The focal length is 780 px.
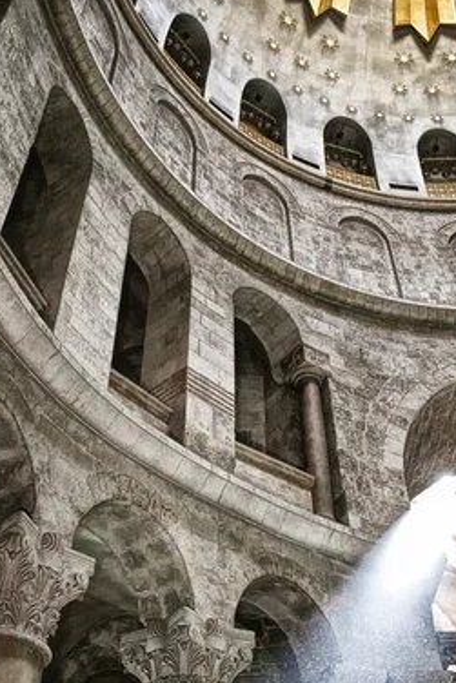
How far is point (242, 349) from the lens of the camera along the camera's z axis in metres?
12.5

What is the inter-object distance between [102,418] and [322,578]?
3318 millimetres

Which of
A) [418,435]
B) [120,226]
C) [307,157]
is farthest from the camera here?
[307,157]

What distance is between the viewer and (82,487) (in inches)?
281

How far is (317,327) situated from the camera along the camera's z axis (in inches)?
468

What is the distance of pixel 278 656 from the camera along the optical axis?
390 inches

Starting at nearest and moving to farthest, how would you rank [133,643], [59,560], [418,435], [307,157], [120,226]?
1. [59,560]
2. [133,643]
3. [120,226]
4. [418,435]
5. [307,157]

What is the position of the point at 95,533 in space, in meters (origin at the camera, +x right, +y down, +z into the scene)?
(-1.34, 1.93, 7.87)

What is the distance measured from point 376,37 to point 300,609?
43.7ft

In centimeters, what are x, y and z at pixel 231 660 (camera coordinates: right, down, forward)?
(3, 305, 749)

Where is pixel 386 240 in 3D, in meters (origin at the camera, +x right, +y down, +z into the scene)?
(2.90, -1.85, 14.27)

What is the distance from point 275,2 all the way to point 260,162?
463 cm

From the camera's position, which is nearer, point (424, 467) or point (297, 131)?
point (424, 467)

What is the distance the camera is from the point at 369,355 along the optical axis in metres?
12.0

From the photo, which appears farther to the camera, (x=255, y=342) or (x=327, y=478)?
(x=255, y=342)

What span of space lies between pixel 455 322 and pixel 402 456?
3.03 m

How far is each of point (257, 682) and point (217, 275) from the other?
539 cm

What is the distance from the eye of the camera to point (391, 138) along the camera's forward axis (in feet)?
53.6

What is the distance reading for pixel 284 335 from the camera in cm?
1184

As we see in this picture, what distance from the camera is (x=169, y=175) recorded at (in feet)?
35.6

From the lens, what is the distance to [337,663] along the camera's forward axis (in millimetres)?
8366

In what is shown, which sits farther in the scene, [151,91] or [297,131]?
[297,131]

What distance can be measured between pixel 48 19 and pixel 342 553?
7.24m
